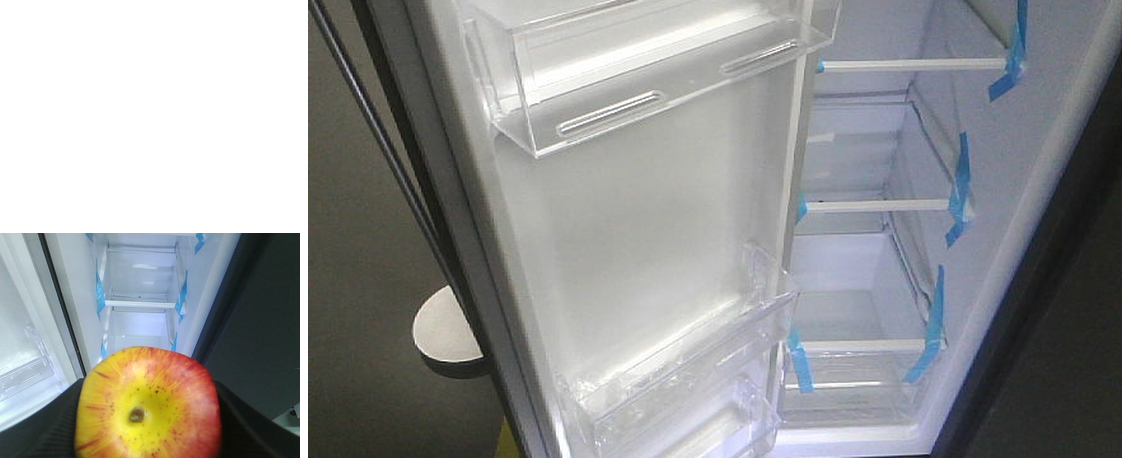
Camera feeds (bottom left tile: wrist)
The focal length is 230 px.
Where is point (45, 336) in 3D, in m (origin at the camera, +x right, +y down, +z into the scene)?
(-0.224, -0.003, 0.500)

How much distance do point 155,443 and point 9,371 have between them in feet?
1.545

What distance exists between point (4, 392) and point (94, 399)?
1.604 feet

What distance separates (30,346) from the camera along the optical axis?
20.91 inches

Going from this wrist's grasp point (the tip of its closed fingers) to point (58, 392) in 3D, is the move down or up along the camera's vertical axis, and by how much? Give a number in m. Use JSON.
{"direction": "down", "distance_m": 0.146}

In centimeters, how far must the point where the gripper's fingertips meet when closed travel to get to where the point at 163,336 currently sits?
109.8

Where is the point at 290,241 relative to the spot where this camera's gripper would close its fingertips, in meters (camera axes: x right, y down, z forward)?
(0.237, -0.194, 0.277)

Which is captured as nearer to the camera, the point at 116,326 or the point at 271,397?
the point at 271,397

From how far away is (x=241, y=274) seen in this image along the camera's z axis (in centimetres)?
49.0

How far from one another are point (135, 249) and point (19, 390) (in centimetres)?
73.6

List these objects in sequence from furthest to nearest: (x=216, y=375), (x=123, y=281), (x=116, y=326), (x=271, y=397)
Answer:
(x=116, y=326), (x=123, y=281), (x=271, y=397), (x=216, y=375)

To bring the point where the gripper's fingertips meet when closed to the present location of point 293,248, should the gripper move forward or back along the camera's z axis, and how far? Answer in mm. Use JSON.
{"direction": "forward", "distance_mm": 285}

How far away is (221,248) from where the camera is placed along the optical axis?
0.505m

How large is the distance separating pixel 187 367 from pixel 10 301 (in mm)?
439

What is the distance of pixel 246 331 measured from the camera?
585 millimetres

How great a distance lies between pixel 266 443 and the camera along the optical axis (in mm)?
68

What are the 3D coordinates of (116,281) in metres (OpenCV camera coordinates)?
(-0.163, -0.277, 1.124)

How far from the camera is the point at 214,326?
621 millimetres

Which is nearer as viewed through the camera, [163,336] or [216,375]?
[216,375]

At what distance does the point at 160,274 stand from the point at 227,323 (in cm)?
61.0

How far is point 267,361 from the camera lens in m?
0.702

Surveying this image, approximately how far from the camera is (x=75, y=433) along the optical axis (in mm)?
73

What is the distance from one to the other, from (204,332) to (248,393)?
0.377 meters

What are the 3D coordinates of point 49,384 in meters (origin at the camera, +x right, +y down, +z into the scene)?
(-0.300, 0.139, 0.697)

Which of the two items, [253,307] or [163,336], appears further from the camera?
[163,336]

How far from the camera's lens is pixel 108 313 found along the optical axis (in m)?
1.046

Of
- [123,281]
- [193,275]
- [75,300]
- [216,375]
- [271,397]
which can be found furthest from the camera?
[123,281]
